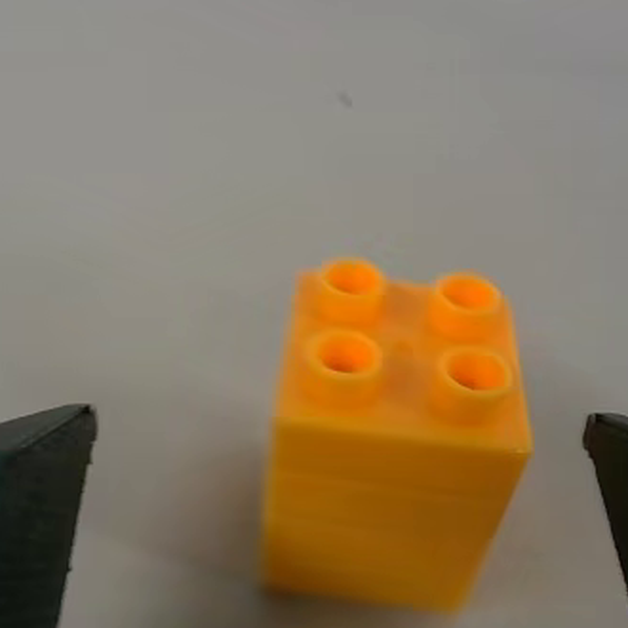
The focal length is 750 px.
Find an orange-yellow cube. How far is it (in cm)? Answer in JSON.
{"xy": [396, 432], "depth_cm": 10.0}
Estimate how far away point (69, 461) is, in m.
0.09
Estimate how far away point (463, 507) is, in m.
0.11
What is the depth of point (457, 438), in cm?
10.0
